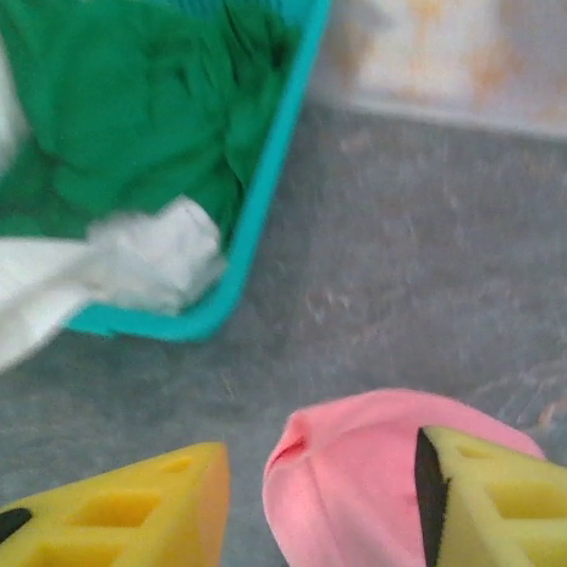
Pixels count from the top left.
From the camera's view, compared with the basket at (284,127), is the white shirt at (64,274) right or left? Left.
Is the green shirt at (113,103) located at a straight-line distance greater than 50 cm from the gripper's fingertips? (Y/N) N.
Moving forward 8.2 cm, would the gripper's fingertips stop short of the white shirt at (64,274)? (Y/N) Y.
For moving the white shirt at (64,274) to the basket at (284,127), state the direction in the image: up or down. Up.
